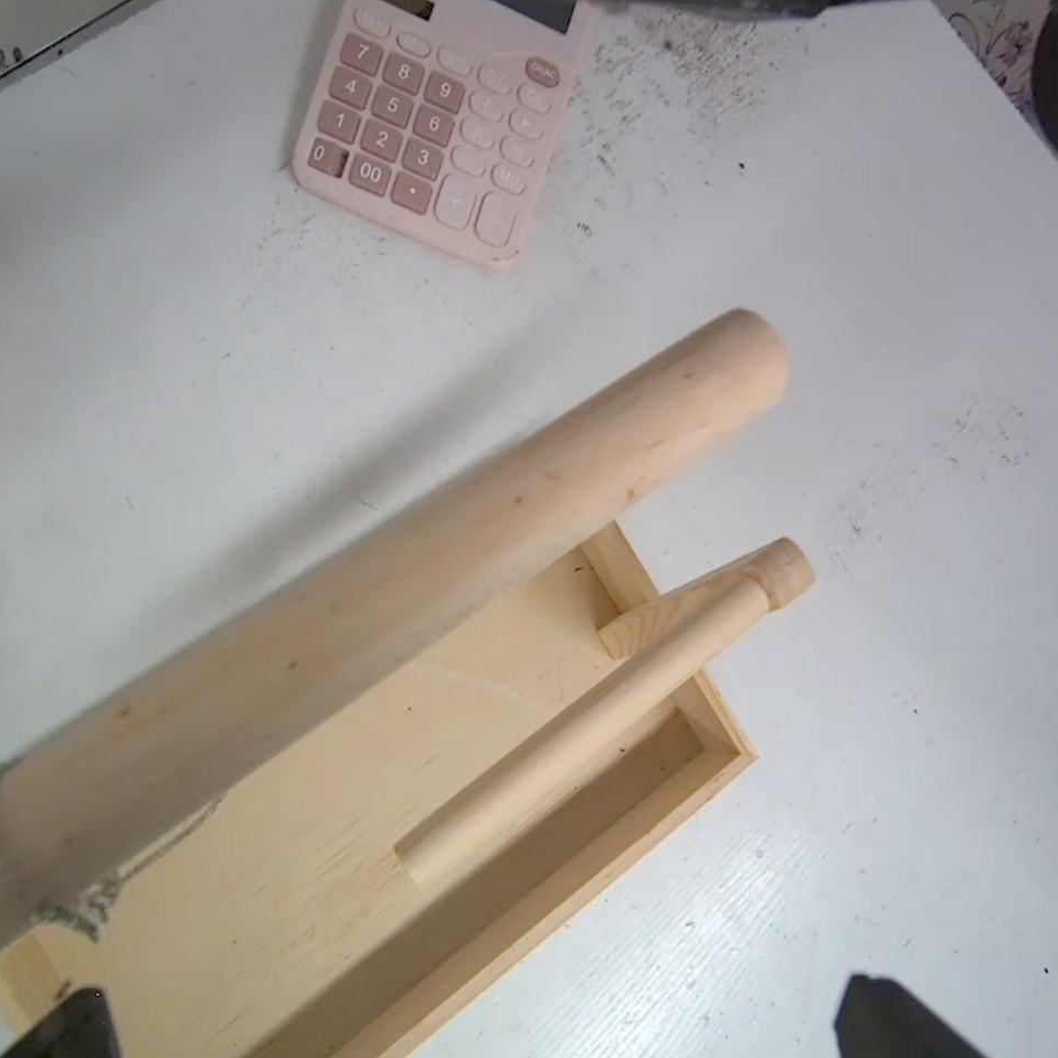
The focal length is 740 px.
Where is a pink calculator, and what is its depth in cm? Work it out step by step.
Position in the image: (438, 104)
Edge pixels: (328, 53), (557, 128)
Apparent size = sqrt((557 - 328)^2 + (128 - 53)^2) = 241 px
Physical size: about 11.7 cm
Depth = focal length * physical size / apparent size = 740 * 11.7 / 241 = 35.9 cm
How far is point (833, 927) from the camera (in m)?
0.374
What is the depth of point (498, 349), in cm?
38.1
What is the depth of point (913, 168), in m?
0.451
